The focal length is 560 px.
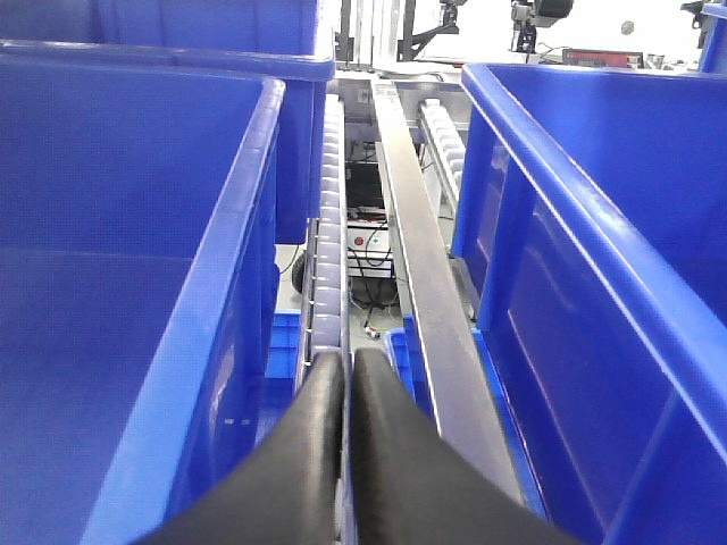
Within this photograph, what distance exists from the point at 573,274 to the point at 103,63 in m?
0.336

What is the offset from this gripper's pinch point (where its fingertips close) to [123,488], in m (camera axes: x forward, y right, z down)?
(0.001, -0.050, 0.022)

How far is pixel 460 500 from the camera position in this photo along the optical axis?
0.066m

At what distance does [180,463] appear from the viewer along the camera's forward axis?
130 mm

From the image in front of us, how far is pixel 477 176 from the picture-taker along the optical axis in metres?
0.440

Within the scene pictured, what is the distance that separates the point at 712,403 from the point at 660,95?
1.181 feet

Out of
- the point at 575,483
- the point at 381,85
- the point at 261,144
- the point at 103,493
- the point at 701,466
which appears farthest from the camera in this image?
the point at 381,85

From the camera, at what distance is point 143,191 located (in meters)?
0.436

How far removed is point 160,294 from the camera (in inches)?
16.89

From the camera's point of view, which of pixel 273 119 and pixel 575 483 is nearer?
pixel 575 483

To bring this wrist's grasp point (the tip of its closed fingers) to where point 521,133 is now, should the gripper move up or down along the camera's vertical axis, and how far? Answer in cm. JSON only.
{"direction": "up", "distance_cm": 9.3}

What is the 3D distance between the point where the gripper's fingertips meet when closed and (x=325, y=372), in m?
0.020

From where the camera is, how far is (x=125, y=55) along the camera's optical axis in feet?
1.298

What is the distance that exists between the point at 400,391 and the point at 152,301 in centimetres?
36.2

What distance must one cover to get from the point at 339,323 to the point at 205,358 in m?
0.276

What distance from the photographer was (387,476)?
0.072m

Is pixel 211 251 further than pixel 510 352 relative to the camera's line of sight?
No

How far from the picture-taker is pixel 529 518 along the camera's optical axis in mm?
63

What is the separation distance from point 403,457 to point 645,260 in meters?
0.155

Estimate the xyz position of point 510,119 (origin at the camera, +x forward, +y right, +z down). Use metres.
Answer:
(0.326, 0.093, -0.075)

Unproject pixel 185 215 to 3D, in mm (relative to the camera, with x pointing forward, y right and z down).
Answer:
(447, -132, -27)

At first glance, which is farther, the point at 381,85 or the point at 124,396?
the point at 381,85

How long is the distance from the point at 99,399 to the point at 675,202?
1.550 feet

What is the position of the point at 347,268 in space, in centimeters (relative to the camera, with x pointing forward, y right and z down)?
(49.9, -0.4, 1.8)

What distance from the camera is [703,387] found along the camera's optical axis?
0.151m

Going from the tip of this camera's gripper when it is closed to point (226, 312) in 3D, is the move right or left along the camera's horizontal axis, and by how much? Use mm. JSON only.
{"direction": "left", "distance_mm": 41}

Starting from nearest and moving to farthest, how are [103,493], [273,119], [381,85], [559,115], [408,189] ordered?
1. [103,493]
2. [273,119]
3. [559,115]
4. [408,189]
5. [381,85]
